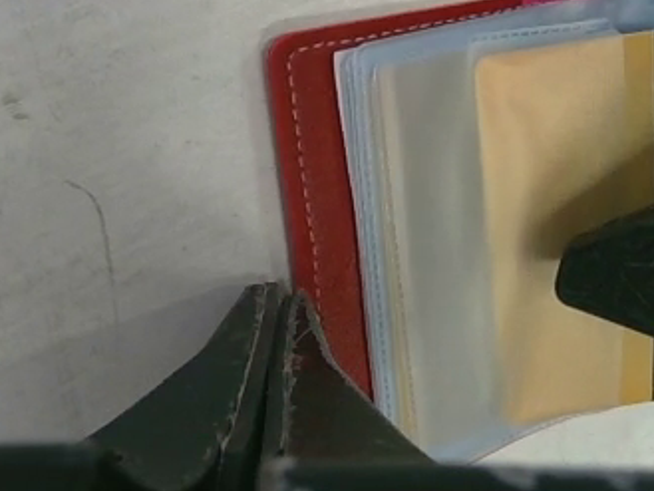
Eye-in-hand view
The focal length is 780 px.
> Quick one: the point at [615, 430] nearer the lens than the point at [358, 364]? (yes/no)
No
> What's the depth of the point at [577, 434] in this frame? Answer in inches.
It's roughly 8 inches from the lens.
> Tell me how far into the scene the point at [593, 366] sits, measured from the camera. Answer in inches.
I'd estimate 7 inches.
> Estimate the distance that separates the point at [615, 430] and the point at [593, 366]. Answer in inches.
They're about 2 inches apart.
> Which is nearer in depth, the point at [265, 303] or the point at [384, 342]?
The closer one is the point at [265, 303].
> camera to the point at [521, 189] distance pls
Answer in inches.
Somewhere near 6 inches.
